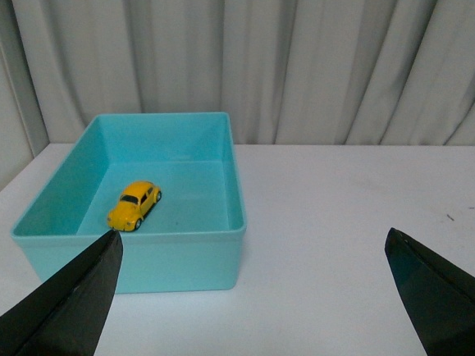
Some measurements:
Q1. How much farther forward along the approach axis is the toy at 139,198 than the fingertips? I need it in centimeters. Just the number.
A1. 30.2

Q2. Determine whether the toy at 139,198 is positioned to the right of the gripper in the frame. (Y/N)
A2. N.

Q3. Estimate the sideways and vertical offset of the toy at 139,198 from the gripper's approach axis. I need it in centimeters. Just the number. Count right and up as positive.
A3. -12.3, -20.6

